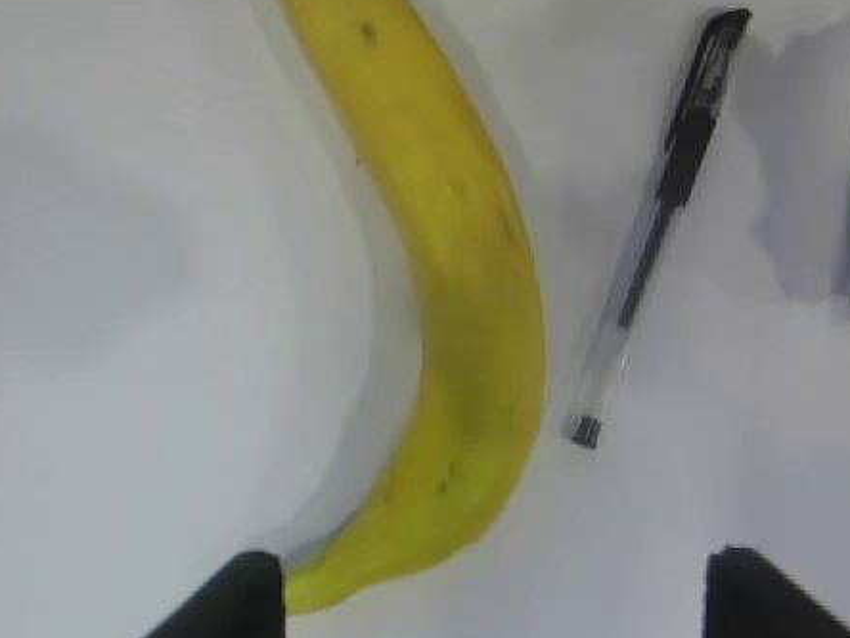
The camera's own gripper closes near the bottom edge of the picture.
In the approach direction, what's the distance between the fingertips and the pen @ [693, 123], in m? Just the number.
0.212
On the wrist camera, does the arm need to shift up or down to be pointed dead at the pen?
up
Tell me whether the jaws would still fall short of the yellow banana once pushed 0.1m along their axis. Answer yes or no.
yes
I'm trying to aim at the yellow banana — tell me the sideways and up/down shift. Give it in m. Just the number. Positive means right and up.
-0.018, 0.038
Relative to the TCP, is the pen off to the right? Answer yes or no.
yes
